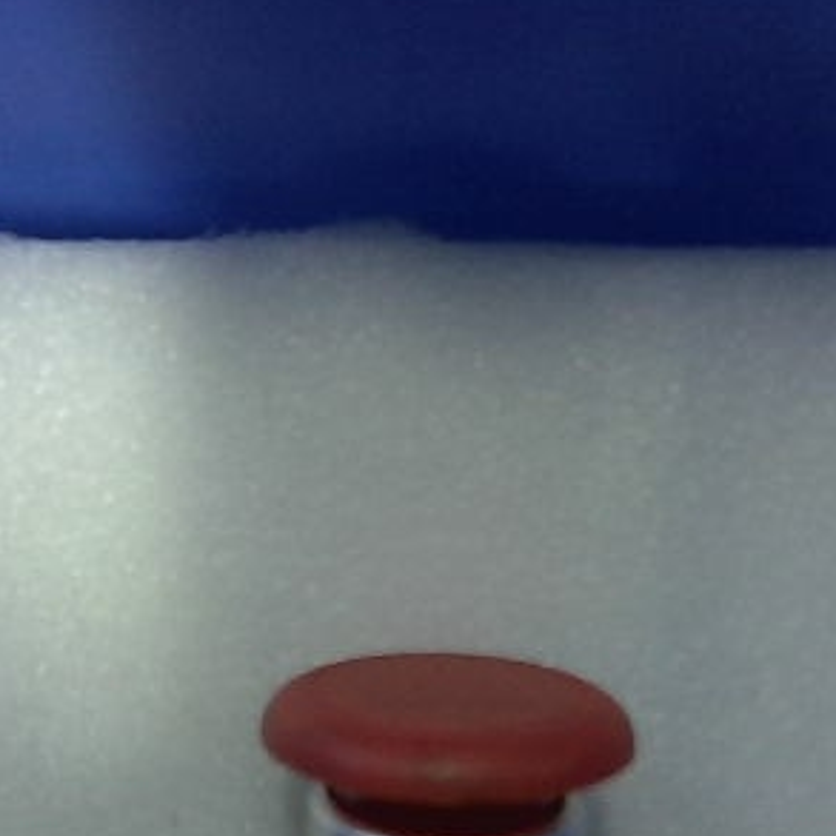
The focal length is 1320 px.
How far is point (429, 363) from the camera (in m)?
0.157
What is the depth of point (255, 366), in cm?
15.6
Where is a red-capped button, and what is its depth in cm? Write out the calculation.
Pixel: (389, 729)
Endpoints: (263, 730), (631, 730)
Apparent size = 631 - 263 = 368 px
Physical size ≈ 3.8 cm
Distance = focal length · physical size / apparent size = 1320 · 3.8 / 368 = 13.6 cm
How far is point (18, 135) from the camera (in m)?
0.144
